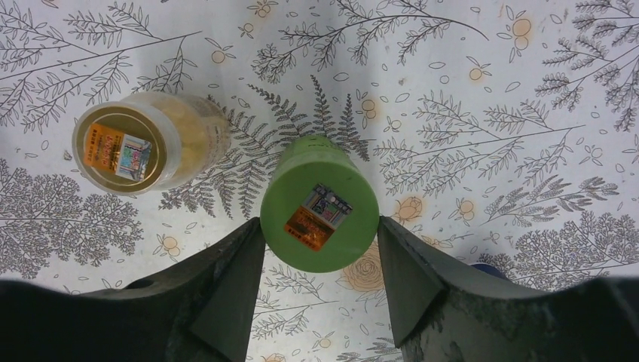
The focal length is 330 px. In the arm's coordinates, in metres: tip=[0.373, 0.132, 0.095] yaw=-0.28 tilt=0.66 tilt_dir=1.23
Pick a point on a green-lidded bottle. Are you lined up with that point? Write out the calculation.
Green-lidded bottle: pixel (320, 209)
Going straight down, the gripper lands at: (320, 224)
Error right in the picture ≈ 0.000 m
Error up in the picture ≈ 0.011 m
Picture right, in the arm's axes = (cos(yaw), sin(yaw)) = (cos(-0.28), sin(-0.28)) = (0.961, -0.276)
Picture up, in the arm's axes = (-sin(yaw), cos(yaw)) = (0.276, 0.961)
Move = error right * picture right + error up * picture up = 0.000 * (0.961, -0.276) + 0.011 * (0.276, 0.961) = (0.003, 0.011) m
Target = tip + move = (0.373, 0.132) + (0.003, 0.011) = (0.376, 0.143) m
Length of the move = sqrt(0.003^2 + 0.011^2) = 0.011 m
Lined up (within 0.02 m)? 0.011 < 0.02, so yes
